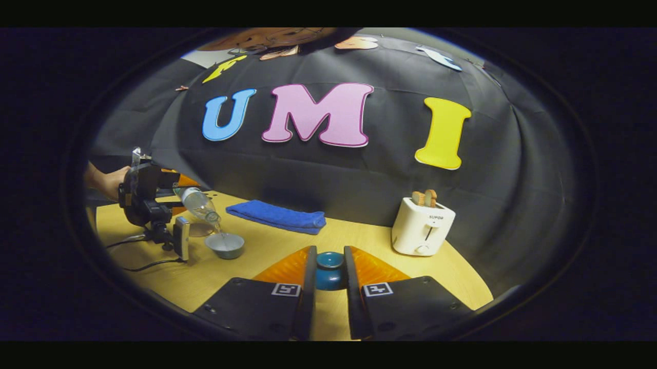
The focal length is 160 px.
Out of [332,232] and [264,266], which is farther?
[332,232]

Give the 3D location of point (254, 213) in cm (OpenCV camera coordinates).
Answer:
(-25.5, 6.5, 48.9)

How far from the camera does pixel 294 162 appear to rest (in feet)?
1.726

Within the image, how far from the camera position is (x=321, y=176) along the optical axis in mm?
525

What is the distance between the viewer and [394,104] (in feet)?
1.233

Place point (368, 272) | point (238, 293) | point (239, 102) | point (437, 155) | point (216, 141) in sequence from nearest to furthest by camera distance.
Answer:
1. point (238, 293)
2. point (368, 272)
3. point (437, 155)
4. point (239, 102)
5. point (216, 141)

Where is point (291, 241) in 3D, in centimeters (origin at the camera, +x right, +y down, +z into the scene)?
(-9.7, 13.0, 37.8)

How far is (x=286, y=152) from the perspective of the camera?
0.518 m

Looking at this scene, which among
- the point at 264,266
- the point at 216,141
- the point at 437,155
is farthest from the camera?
the point at 216,141

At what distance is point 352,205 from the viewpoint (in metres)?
0.542

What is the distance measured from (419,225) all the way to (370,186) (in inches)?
9.51

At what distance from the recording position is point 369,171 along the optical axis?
48.1 centimetres

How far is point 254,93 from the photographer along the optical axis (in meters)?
0.438

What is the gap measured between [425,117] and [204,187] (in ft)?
3.641

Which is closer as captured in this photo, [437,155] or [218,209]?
[437,155]

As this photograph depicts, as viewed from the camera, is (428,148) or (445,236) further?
(428,148)

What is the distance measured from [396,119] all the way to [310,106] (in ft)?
0.948

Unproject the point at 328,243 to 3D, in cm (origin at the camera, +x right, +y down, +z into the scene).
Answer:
(0.0, 13.8, 39.2)

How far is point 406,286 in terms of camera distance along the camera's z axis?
0.061 metres

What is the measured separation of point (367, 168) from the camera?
1.570 feet

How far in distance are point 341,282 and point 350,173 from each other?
0.430m

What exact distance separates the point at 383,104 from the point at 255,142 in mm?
494

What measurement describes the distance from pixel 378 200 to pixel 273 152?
0.421 meters
